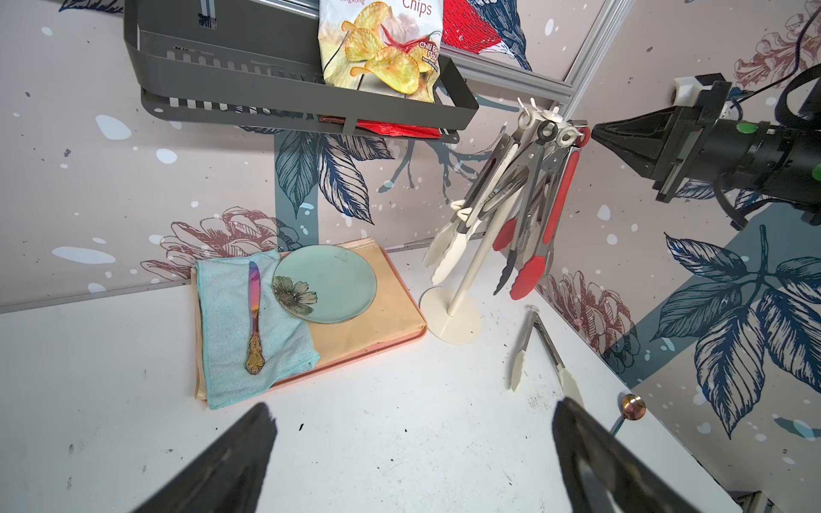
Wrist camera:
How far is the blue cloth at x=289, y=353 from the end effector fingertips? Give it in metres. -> 0.397 metres
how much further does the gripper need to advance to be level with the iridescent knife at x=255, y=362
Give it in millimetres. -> 254 millimetres
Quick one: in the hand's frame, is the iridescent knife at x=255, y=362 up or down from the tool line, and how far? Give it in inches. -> 9.8 inches down
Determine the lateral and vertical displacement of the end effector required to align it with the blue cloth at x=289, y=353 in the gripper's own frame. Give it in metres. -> 0.180 metres left / 0.239 metres down
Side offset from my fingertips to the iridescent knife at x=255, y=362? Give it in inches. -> 9.1 inches left
